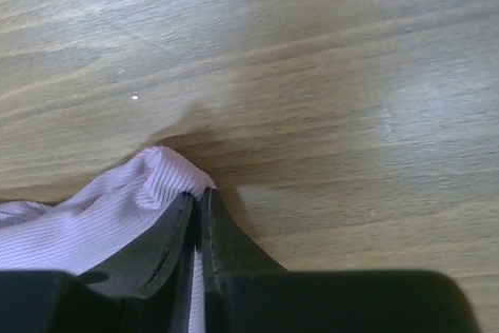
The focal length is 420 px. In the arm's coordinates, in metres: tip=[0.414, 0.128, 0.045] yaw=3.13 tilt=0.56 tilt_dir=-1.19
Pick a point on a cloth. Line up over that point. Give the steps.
Cloth: at (70, 236)
Spot straight below the gripper: (208, 183)
Gap right in the picture ≈ -0.063 m
Gap up in the picture ≈ -0.032 m
Picture right, in the arm's axes = (cos(yaw), sin(yaw)) = (cos(3.13), sin(3.13)) = (-1.000, 0.012)
Picture up, in the arm's axes = (-sin(yaw), cos(yaw)) = (-0.012, -1.000)
Move = gap right · picture right + gap up · picture up = -0.063 · (-1.000, 0.012) + (-0.032) · (-0.012, -1.000) = (0.063, 0.031) m
Target = tip + move = (0.414, 0.128) + (0.063, 0.031) = (0.477, 0.159) m
Length of the move = √(0.063² + 0.031²) = 0.070 m
Lined up before the move (within 0.02 m)? 0.070 ≥ 0.02, so no
